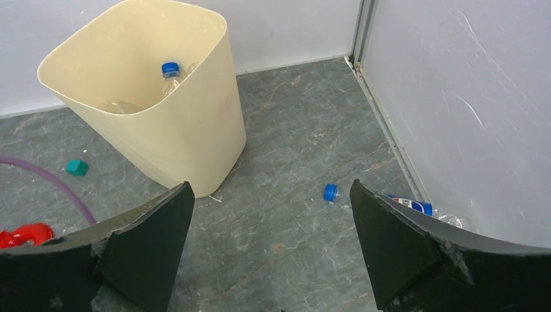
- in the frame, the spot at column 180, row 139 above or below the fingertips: above
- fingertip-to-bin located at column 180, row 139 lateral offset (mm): 120 left
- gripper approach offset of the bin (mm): 167
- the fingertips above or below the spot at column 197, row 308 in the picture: above
